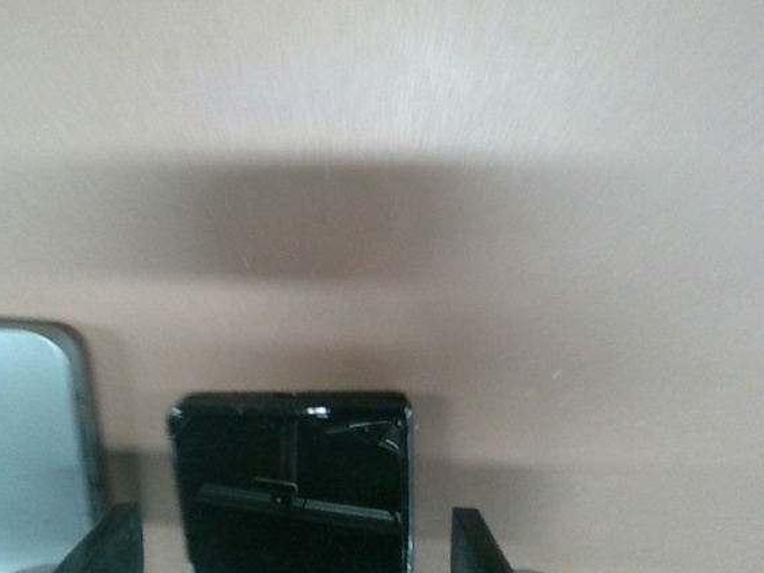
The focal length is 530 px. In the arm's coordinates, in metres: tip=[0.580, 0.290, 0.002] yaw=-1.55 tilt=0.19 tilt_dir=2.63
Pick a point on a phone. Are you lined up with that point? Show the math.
Phone: at (296, 523)
Going straight down, the gripper lands at: (302, 519)
Offset right in the picture ≈ 0.000 m
Offset up in the picture ≈ 0.007 m
Picture right, in the arm's axes = (cos(yaw), sin(yaw)) = (cos(-1.55), sin(-1.55)) = (0.021, -1.000)
Picture up, in the arm's axes = (-sin(yaw), cos(yaw)) = (1.000, 0.021)
Move = offset right * picture right + offset up * picture up = 0.000 * (0.021, -1.000) + 0.007 * (1.000, 0.021) = (0.007, 0.000) m
Target = tip + move = (0.580, 0.290) + (0.007, 0.000) = (0.587, 0.290) m
Length of the move = sqrt(0.007^2 + 0.000^2) = 0.007 m
Lined up (within 0.02 m)? 0.007 < 0.02, so yes
